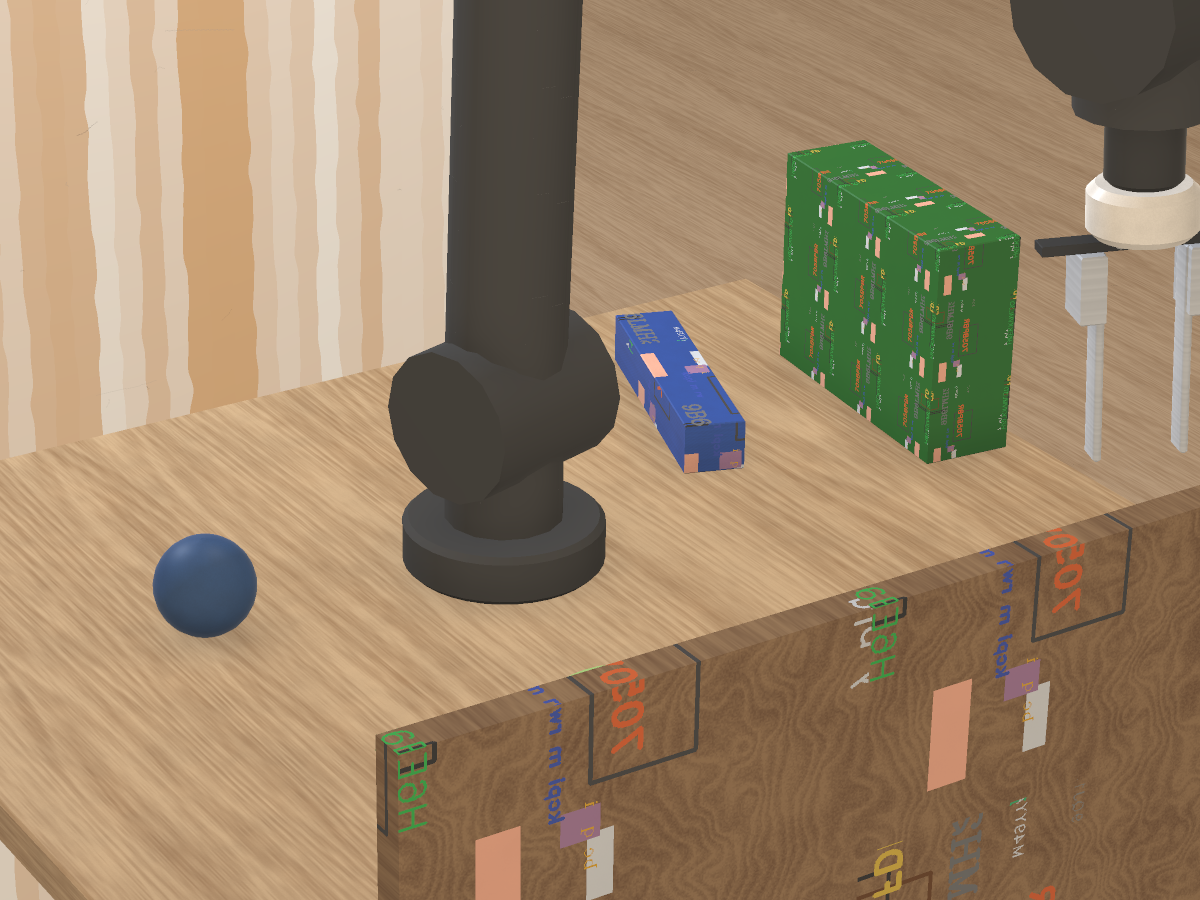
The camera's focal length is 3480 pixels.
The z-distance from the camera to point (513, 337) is 2.23 m.
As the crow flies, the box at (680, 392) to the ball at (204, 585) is 0.45 m.
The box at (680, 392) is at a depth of 2.50 m.
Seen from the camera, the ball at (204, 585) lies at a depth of 2.20 m.
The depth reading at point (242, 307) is 2.93 m.
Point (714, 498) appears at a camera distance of 2.43 m.
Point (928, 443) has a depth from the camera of 2.48 m.
